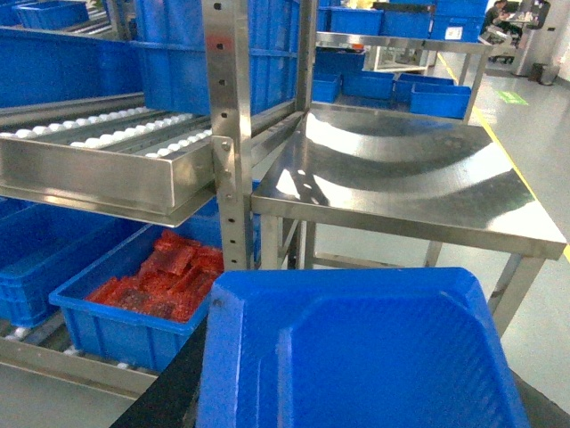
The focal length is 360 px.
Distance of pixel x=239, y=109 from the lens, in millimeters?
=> ~550 millimetres.
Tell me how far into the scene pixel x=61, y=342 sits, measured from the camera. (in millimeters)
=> ~874 millimetres.
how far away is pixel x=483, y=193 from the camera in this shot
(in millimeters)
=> ~722 millimetres.
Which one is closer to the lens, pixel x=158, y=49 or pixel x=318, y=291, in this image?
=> Pixel x=318, y=291.
